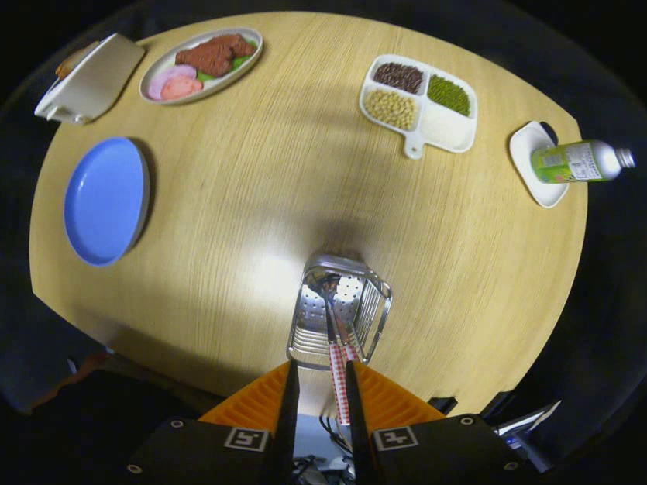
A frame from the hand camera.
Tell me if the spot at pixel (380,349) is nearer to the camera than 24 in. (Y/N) Y
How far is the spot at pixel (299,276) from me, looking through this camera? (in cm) approximately 28.8 cm
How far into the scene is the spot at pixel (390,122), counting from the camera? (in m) approximately 0.256 m
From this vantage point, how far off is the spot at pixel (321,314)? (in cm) approximately 28.1 cm
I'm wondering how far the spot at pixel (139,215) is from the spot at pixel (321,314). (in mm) approximately 263 mm
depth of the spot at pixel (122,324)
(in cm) approximately 30.6 cm
